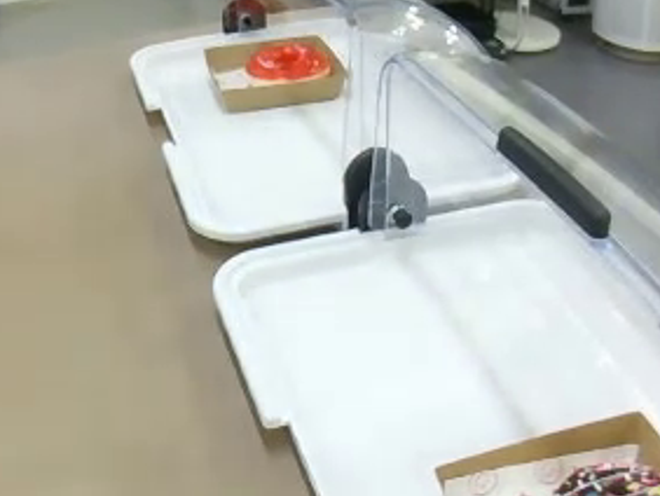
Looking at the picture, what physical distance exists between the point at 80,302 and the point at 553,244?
1.277 feet

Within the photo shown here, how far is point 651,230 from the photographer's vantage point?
37.4 centimetres

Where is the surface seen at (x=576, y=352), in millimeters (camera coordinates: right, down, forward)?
(178, 71, 587)

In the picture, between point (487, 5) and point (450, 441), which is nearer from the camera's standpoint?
point (450, 441)

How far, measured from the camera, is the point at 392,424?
1.744ft

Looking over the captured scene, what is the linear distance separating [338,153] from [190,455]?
389 millimetres

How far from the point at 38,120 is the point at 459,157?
0.47 metres

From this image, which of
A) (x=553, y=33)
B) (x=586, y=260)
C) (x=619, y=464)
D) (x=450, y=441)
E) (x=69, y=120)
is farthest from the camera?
(x=553, y=33)

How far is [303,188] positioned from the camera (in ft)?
2.52

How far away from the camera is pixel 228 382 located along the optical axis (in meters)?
0.57

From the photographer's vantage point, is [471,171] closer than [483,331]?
No

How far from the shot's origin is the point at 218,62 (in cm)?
98.8

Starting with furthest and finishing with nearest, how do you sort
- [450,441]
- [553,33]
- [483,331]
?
[553,33], [483,331], [450,441]

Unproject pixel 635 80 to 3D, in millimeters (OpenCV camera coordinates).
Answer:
(1200, -654, 3135)

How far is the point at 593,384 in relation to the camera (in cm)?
56.2

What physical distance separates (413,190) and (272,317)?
0.490 feet

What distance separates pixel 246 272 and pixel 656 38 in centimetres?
317.4

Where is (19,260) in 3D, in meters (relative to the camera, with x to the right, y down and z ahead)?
(-0.266, 0.009, 0.697)

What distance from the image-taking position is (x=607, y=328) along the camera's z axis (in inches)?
23.91

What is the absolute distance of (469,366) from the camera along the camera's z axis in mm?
578

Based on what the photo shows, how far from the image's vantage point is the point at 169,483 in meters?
0.50

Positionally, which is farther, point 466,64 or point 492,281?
point 492,281

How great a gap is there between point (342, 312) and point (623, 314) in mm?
215
